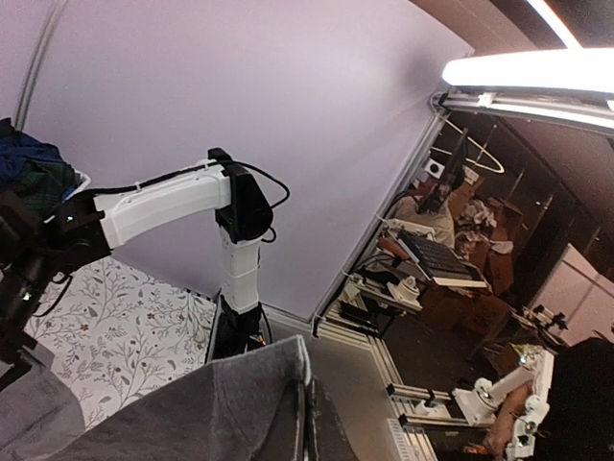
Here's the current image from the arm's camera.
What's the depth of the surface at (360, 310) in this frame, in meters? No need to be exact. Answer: 1.19m
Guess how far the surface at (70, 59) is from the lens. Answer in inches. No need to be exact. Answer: 24in
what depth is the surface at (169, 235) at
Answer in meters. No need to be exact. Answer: 0.81m
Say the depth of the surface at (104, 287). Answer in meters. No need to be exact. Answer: 0.64m
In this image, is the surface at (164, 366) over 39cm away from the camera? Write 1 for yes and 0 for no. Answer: 1
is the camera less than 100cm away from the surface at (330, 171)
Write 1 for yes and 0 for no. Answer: 1
